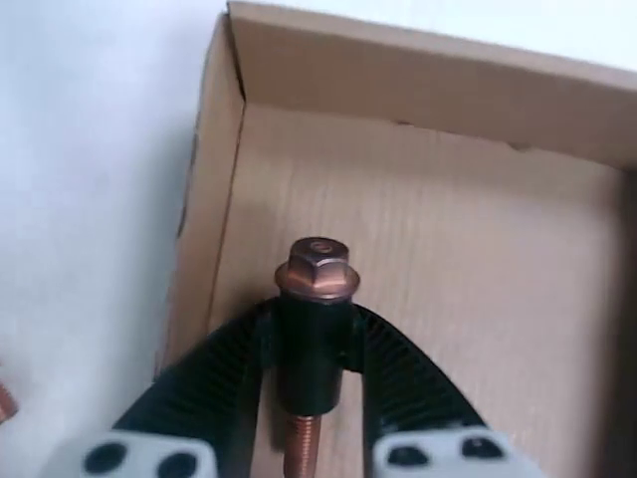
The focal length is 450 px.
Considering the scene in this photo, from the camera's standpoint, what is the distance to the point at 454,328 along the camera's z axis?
0.143 metres

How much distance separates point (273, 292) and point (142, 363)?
0.144 feet

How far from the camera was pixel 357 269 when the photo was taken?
0.460 feet

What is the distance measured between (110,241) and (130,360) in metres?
0.036

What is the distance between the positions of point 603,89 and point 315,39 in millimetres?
66

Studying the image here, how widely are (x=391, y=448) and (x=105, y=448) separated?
46 mm

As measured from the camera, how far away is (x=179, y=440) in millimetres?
74

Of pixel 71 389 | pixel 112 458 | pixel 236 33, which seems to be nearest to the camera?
pixel 112 458

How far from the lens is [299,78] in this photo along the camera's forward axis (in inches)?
4.63

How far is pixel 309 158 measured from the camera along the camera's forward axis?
13.9cm

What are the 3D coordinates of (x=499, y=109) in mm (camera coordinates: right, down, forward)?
(46, -35, 122)

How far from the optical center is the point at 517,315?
14.5 cm

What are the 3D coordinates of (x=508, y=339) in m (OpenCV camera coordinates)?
(0.058, 0.032, 0.145)

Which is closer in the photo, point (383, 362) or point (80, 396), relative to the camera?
point (383, 362)

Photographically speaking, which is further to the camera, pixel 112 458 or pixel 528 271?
pixel 528 271

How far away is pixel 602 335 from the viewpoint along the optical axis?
0.147m

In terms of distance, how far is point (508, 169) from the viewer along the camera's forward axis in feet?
0.478
